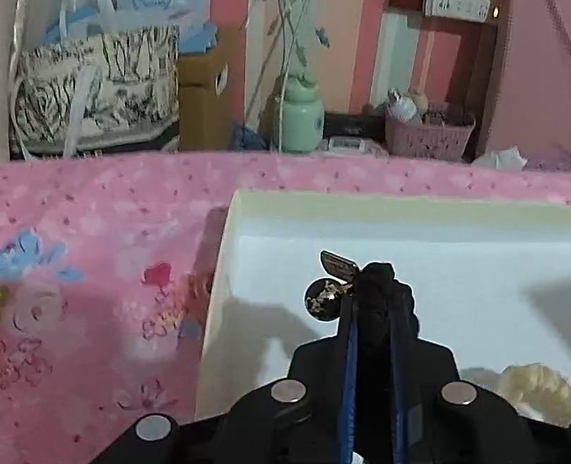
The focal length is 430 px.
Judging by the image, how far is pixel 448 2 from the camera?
755 mm

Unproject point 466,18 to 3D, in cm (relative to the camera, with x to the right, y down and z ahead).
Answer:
(36.2, -44.6, 76.2)

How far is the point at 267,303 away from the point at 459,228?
126 mm

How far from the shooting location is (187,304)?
0.220 metres

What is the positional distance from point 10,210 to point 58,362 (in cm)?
13.6

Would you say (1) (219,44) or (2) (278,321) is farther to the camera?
(1) (219,44)

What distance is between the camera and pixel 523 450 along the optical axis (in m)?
0.058

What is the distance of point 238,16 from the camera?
825 millimetres

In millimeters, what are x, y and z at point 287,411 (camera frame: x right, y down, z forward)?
(-1, 34, 77)

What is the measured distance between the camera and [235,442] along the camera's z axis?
0.069 m

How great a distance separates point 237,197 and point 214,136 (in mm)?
577

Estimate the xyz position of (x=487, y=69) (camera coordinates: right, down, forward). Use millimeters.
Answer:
(428, -353, 814)

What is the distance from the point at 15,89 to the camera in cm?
44.9

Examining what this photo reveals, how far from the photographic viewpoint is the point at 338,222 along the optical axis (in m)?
0.250

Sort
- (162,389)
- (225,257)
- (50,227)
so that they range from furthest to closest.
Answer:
(50,227) → (225,257) → (162,389)

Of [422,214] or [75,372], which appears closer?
[75,372]

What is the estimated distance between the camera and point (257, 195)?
24.2cm

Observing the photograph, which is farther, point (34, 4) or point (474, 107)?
point (474, 107)

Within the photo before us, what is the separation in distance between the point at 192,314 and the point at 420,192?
0.175 metres

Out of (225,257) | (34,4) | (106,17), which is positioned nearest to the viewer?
(225,257)

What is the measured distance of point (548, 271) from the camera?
23.8 cm

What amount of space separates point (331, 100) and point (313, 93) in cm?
7.4

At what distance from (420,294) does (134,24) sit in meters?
0.653
